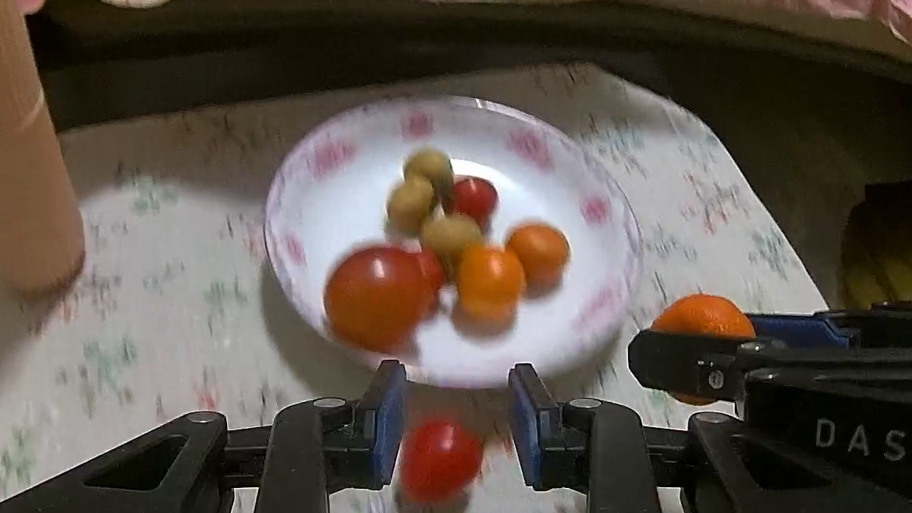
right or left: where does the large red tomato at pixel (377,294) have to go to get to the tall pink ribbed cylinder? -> left
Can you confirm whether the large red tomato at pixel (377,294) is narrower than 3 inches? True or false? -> True.
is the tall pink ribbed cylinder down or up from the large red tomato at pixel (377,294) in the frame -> up
